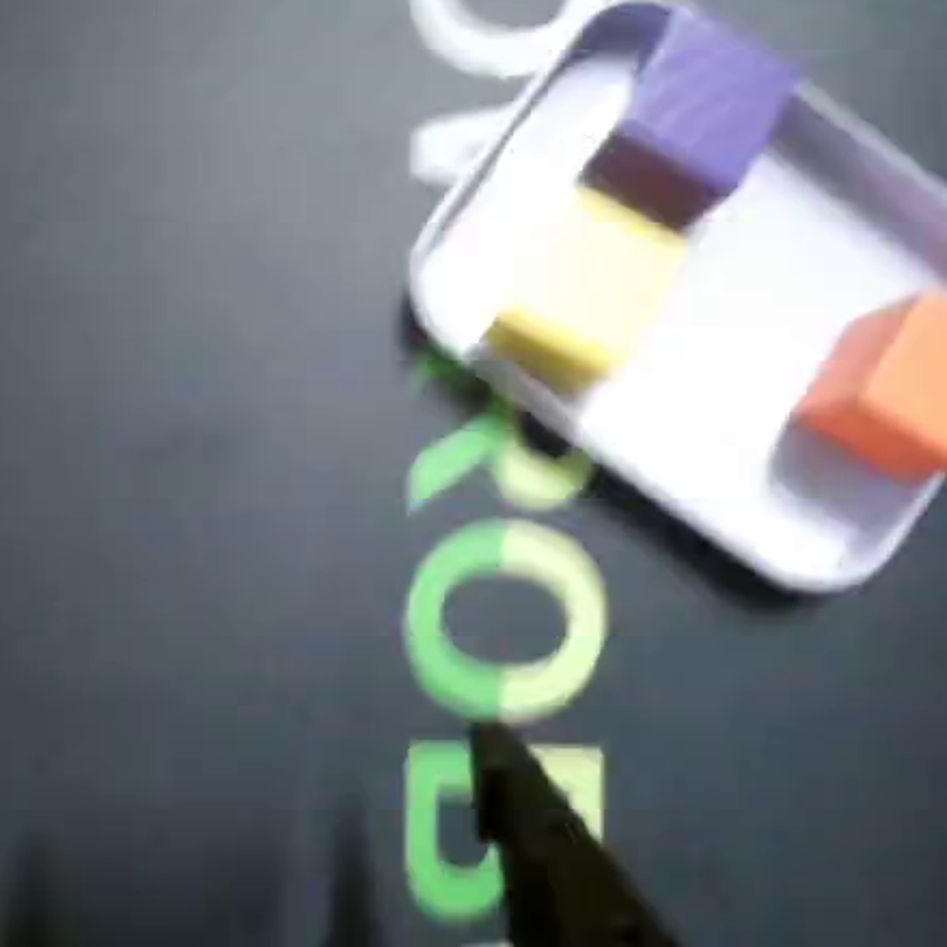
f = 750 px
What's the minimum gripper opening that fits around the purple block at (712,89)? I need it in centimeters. Somewhere near 2.7 centimeters.
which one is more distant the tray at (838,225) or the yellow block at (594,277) The more distant is the tray.
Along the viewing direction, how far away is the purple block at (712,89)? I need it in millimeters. I'd say 146 millimeters.
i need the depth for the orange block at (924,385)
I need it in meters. I'd estimate 0.140 meters.
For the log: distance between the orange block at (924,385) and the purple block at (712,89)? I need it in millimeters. Estimated: 69 millimeters.
